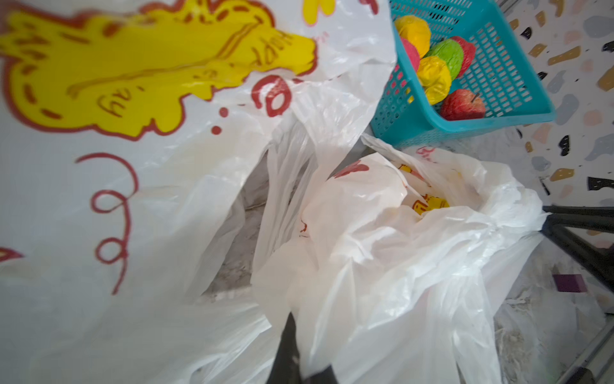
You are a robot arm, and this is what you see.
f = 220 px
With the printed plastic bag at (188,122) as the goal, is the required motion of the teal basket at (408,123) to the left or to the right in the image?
left
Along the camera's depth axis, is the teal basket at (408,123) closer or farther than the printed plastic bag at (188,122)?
farther
